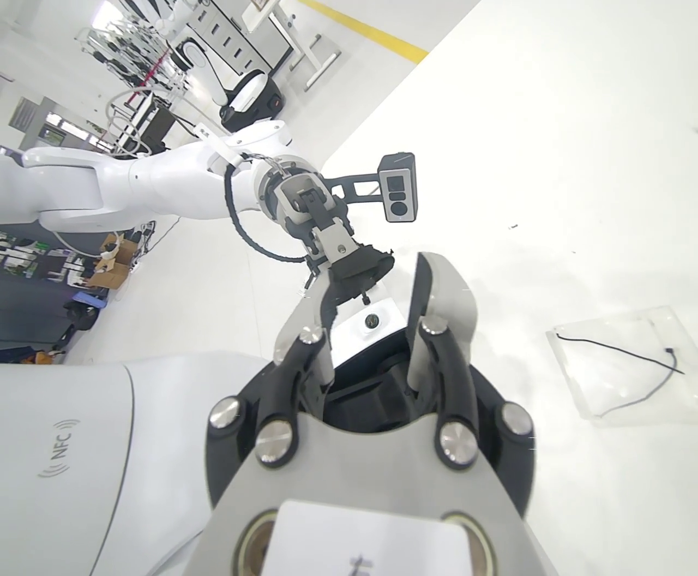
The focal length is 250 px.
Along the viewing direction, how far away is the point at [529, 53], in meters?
Looks like 0.426 m.
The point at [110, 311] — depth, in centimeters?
It's roughly 343.7 cm from the lens.
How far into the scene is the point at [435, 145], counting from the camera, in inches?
Its depth is about 18.6 in.
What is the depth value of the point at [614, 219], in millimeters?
Close to 291 mm.
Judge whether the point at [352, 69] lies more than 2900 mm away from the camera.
no
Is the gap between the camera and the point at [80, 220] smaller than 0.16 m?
no
